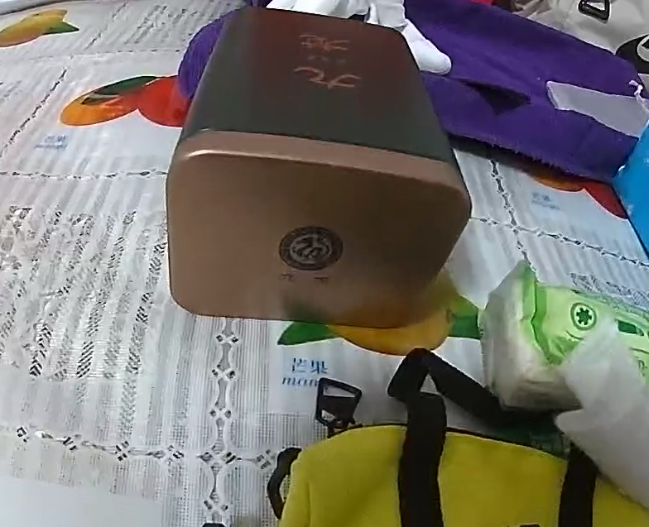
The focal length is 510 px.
**Question:** Give me the range from the camera to the spot at pixel (332, 74). Report lengths in millimetres.
**Answer:** 160

**Question:** Camera distance of the spot at pixel (455, 222)? Report lengths in millimetres.
**Answer:** 139

**Question:** what depth is the spot at pixel (7, 283) at
Report lengths in millimetres.
**Answer:** 155

